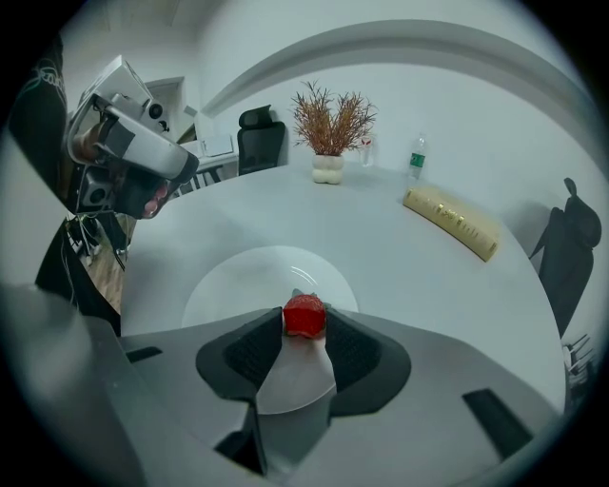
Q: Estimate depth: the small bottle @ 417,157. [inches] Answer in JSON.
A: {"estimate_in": 19.4}
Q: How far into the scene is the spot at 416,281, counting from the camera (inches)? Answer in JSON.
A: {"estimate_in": 5.4}
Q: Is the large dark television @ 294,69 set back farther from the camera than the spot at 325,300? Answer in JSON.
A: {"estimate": null}
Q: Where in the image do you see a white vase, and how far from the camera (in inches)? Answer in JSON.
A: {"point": [327, 170], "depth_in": 15.1}
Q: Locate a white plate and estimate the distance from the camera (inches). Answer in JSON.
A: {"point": [238, 281], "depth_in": 5.4}
